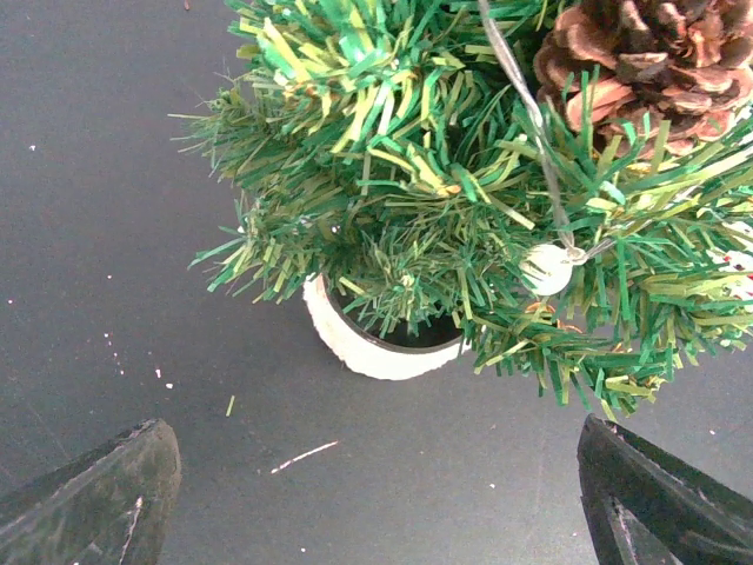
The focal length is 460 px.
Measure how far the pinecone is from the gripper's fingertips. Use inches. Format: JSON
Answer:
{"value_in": 3.7}
